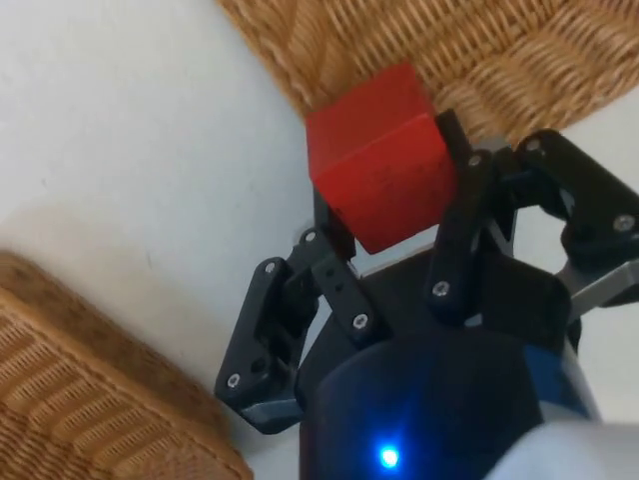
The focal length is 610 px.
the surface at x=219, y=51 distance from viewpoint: 34.1 centimetres
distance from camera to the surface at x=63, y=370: 49.6 centimetres
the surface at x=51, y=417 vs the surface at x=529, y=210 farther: the surface at x=51, y=417
